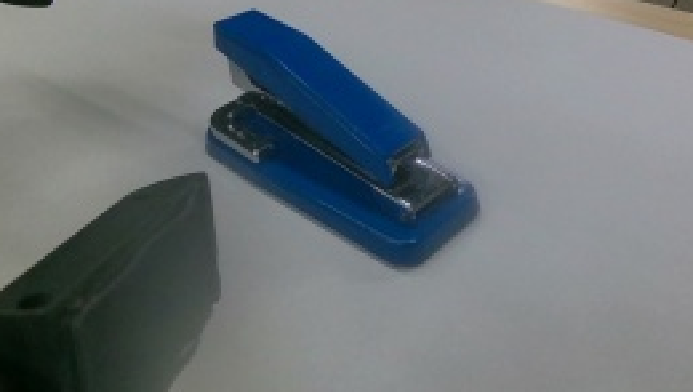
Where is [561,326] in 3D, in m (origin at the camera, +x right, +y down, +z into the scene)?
(0.071, 0.043, 0.188)

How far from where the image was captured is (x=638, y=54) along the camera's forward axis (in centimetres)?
32.7

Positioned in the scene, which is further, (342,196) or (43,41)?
(43,41)

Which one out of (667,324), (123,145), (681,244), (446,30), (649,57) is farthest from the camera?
(446,30)

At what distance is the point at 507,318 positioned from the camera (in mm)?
193

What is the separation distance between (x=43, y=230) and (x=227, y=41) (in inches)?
4.19

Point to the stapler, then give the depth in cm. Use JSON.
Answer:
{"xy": [331, 150], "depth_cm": 23.8}

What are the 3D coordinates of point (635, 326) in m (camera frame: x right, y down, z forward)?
(0.096, 0.043, 0.183)

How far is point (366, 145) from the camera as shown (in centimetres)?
21.5

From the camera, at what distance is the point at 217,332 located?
203mm

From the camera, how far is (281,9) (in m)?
0.42

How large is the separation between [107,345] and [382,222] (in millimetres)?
157

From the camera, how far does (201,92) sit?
13.14 inches

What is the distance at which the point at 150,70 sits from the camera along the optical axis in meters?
0.36

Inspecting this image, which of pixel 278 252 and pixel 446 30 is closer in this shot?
pixel 278 252

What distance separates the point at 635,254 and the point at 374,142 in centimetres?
10.7

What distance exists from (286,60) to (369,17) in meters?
0.18

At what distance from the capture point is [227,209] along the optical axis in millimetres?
252
